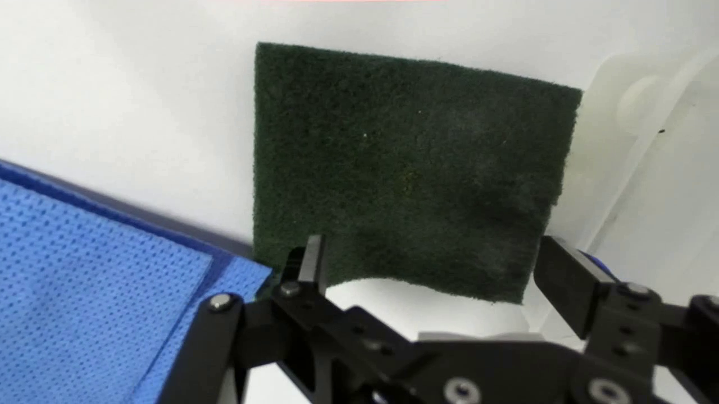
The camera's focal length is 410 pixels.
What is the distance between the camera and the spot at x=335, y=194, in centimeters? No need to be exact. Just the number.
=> 19
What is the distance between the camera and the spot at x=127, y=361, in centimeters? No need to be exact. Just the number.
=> 19
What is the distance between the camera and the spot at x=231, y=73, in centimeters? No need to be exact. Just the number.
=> 16
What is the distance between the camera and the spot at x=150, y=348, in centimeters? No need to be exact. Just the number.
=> 19
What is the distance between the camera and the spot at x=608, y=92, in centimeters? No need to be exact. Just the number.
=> 23
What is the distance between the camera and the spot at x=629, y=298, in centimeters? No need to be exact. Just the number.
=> 12
